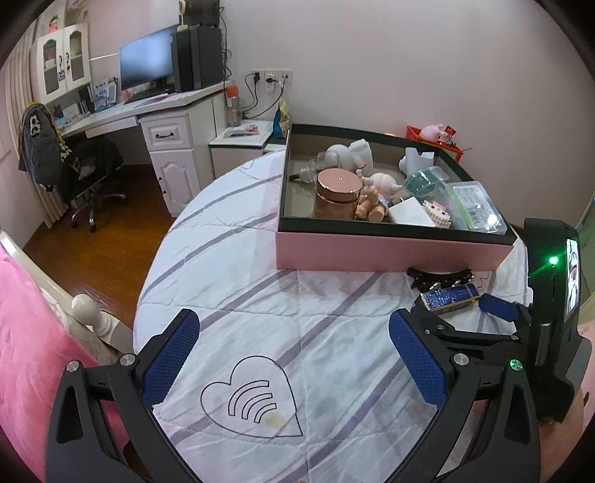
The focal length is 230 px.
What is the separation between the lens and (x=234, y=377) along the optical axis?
0.446 ft

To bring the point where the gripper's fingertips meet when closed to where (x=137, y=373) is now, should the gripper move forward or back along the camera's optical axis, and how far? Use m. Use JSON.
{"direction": "back", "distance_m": 0.074}

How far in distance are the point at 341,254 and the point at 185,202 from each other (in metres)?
1.233

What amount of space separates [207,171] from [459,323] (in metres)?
1.254

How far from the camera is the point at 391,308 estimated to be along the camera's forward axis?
18.0 centimetres

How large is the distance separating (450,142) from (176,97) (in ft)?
5.070

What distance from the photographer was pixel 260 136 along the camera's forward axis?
112.2 cm

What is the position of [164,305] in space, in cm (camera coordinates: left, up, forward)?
(10.9, -5.2, 16.9)

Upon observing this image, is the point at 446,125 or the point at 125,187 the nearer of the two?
the point at 446,125

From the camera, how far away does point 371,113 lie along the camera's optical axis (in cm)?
115.8

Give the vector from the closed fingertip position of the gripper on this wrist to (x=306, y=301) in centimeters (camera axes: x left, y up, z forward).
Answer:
(-1.2, -1.2, 5.3)

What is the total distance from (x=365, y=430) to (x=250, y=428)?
7.7 centimetres

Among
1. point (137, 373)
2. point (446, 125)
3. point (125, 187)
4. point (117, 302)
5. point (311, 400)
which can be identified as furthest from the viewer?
point (125, 187)

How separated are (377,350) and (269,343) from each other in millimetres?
82

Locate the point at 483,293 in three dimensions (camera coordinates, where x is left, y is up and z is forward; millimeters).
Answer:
(-218, -56, 189)

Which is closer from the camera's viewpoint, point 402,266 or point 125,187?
point 402,266

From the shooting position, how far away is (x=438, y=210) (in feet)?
0.771

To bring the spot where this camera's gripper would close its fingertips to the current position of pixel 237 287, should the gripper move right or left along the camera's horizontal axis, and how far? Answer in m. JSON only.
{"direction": "left", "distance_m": 0.046}

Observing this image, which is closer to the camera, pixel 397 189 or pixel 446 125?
pixel 397 189

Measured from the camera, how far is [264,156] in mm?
357

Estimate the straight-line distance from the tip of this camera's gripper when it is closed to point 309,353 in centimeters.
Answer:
5.1

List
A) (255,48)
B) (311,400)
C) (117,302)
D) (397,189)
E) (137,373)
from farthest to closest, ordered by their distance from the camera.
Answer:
(255,48)
(117,302)
(397,189)
(311,400)
(137,373)

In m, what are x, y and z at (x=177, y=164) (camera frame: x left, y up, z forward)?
(0.584, 0.409, 1.010)

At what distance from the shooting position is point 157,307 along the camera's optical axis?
16.7cm

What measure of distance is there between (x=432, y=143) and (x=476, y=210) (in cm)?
111.0

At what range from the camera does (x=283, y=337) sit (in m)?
0.160

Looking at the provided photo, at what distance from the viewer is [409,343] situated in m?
0.083
